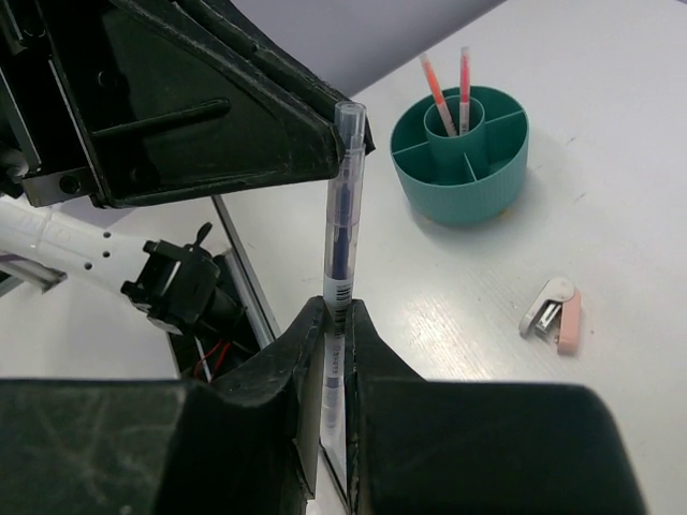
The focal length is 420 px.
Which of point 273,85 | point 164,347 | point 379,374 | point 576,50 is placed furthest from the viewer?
point 576,50

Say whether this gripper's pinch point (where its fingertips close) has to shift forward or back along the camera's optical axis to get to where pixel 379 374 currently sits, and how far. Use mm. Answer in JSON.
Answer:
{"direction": "back", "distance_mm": 68}

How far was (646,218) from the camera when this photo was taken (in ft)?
1.46

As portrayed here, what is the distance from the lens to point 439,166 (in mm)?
476

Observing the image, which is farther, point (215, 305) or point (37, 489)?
point (215, 305)

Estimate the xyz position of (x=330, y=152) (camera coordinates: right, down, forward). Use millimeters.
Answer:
(-6, -26, 108)

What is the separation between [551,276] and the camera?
445 millimetres

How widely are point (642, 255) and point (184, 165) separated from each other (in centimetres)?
45.7

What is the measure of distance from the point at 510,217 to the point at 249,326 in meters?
0.34

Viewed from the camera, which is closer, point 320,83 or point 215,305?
point 320,83

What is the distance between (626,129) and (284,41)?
482 mm

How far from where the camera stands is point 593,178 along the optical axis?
0.48 m

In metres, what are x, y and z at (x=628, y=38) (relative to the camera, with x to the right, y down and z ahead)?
(0.380, -0.299, 0.575)

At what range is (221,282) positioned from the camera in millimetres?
573

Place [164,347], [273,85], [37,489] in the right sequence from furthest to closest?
1. [164,347]
2. [273,85]
3. [37,489]

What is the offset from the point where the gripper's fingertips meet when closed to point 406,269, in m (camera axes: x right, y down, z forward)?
(0.069, -0.001, 0.352)

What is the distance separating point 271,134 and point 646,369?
413 millimetres

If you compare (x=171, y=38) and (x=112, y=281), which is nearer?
(x=171, y=38)

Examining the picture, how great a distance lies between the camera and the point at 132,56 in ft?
0.41

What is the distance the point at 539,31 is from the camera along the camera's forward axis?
0.64 meters

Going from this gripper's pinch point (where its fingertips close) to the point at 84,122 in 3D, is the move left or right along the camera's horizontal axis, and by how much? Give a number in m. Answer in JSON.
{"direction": "left", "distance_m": 0.075}

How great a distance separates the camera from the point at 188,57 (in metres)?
0.12

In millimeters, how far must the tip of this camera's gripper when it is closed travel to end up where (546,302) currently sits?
330

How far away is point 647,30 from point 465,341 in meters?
0.51

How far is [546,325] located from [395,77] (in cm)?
46.6

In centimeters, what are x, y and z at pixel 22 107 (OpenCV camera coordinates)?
(-10.2, -4.5, 12.9)

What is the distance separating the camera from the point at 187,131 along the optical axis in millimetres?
125
